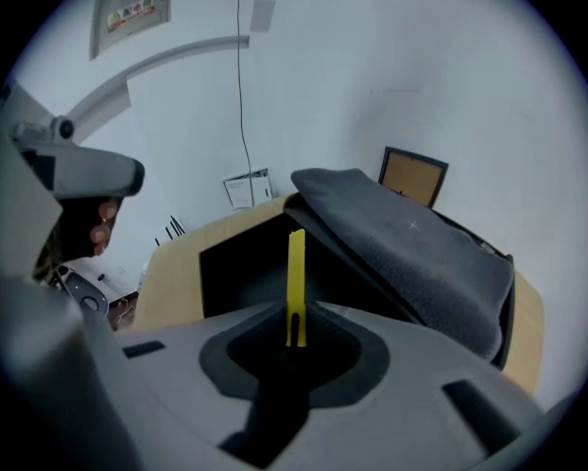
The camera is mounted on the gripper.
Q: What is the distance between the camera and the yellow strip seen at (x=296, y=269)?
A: roughly 11.2 centimetres
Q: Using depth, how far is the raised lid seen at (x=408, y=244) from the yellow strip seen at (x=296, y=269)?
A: roughly 8.9 centimetres
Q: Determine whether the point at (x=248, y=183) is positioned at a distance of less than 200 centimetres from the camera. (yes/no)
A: yes
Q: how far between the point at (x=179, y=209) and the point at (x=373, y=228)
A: roughly 103.3 centimetres
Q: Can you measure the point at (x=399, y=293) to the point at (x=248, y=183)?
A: roughly 85.5 centimetres
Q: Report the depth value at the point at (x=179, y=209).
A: roughly 75.4 centimetres
